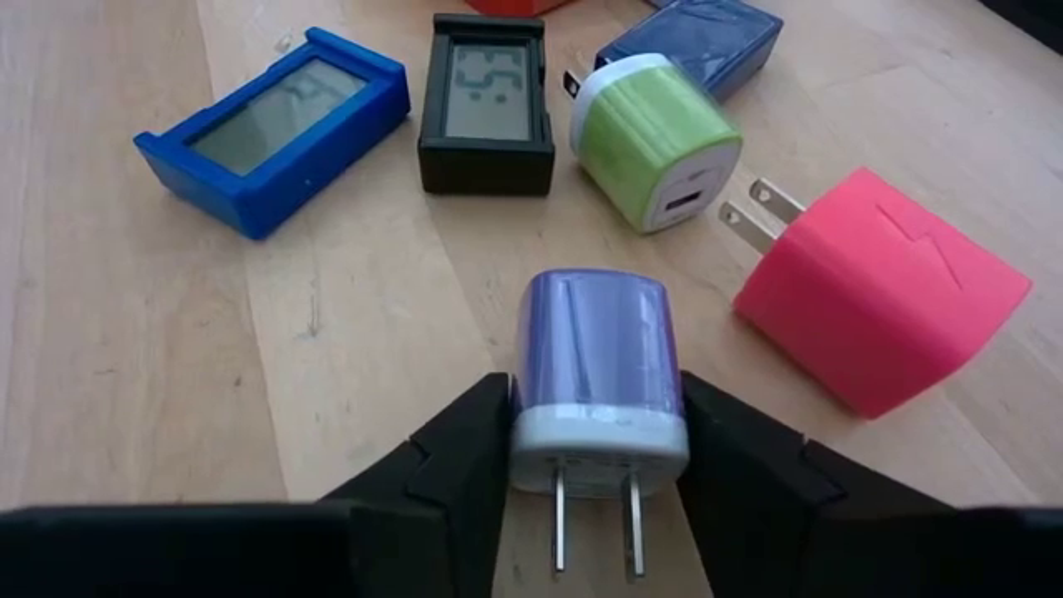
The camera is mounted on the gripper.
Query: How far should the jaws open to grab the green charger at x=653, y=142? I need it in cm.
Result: 4.5 cm
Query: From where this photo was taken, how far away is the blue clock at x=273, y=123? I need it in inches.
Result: 5.4 in
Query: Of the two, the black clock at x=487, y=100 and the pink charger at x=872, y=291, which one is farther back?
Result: the black clock
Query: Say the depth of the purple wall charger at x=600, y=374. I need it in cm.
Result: 8.9 cm
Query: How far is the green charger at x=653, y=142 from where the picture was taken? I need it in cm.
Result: 12.4 cm
